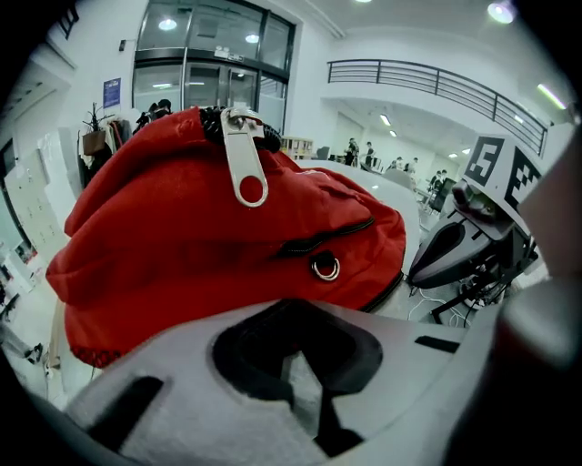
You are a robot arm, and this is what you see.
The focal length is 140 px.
What is the Euclidean distance between point (304, 157) and point (357, 188)?
[A] 8.7 feet [B] 18.4 feet [C] 4.2 feet
[A] 8.7 feet
What is the Euclidean distance between point (408, 225) and point (337, 115)?
[A] 18.9 feet [B] 11.7 feet
[A] 18.9 feet
What is the Euclidean distance between point (275, 108) and point (394, 271)?
[A] 14.2 feet [B] 22.6 feet [C] 35.8 feet
[A] 14.2 feet
Next: depth of point (408, 225) minus depth of point (394, 271).
[A] 0.2 feet [B] 0.9 feet [C] 0.4 feet
[C] 0.4 feet
